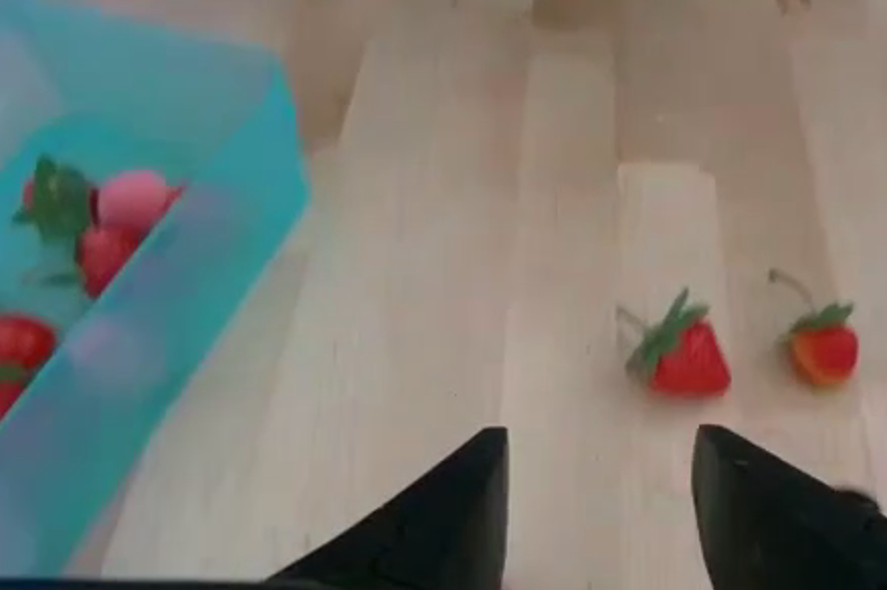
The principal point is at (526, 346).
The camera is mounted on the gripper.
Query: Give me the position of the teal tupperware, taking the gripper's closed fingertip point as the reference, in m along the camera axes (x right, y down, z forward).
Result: -0.273, -0.158, 0.226
